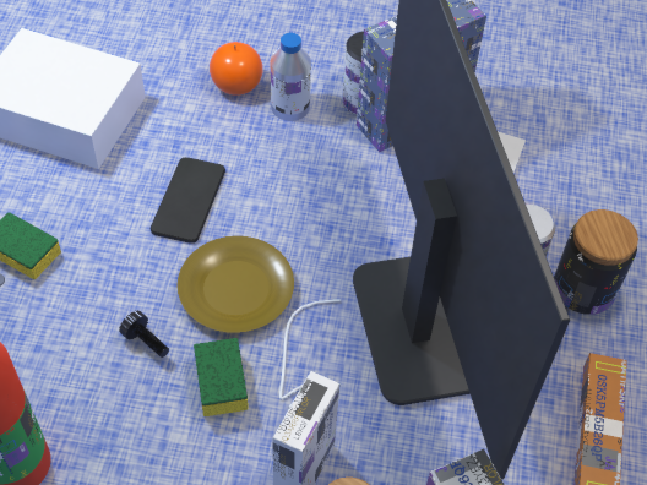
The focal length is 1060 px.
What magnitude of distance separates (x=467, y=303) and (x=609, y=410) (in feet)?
0.884

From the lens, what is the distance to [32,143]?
1569 mm

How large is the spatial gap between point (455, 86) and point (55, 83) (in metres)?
0.690

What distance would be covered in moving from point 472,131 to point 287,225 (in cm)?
48.4

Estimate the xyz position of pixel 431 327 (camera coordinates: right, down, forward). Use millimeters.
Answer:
(140, 110, 1367)

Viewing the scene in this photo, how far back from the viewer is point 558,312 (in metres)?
0.904

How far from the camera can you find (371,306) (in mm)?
1421

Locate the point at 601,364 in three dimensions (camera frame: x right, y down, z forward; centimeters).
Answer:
(35.6, 15.6, 134.9)

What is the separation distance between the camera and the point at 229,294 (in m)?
1.433

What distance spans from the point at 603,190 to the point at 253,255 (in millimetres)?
531

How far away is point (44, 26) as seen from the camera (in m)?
1.731

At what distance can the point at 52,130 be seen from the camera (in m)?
1.524

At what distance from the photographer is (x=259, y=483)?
1.280m

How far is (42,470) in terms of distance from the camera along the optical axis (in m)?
1.262

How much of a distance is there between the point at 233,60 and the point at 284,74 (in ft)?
0.318

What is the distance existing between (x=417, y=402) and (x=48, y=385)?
469 mm

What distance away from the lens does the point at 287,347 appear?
1392 millimetres

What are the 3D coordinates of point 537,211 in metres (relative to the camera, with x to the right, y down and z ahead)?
(0.280, -0.041, 1.383)
